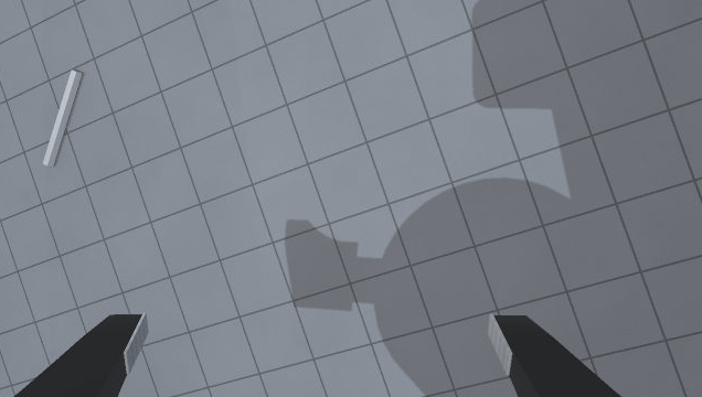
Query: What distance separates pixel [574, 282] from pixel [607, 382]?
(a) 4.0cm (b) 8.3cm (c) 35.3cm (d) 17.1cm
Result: (a) 4.0cm
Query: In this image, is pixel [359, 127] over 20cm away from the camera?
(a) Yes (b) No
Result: (a) Yes
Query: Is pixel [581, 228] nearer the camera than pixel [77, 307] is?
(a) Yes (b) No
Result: (a) Yes
